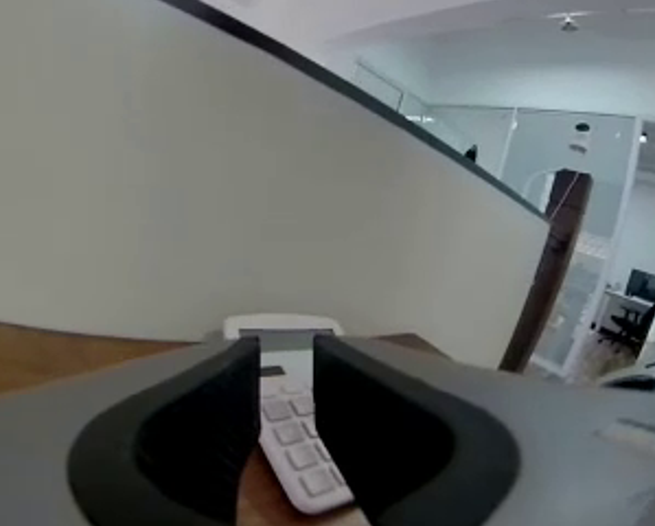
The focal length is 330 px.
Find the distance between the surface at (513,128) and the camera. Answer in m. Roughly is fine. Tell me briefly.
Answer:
About 3.2 m from the camera.
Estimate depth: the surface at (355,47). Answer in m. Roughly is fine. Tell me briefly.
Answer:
Roughly 2.6 m from the viewpoint.
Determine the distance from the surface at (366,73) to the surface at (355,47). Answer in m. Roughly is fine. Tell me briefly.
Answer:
0.9 m
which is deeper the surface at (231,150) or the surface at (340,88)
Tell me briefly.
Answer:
The surface at (340,88), I'd say.
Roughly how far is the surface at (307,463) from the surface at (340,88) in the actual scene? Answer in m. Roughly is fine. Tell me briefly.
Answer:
~0.3 m
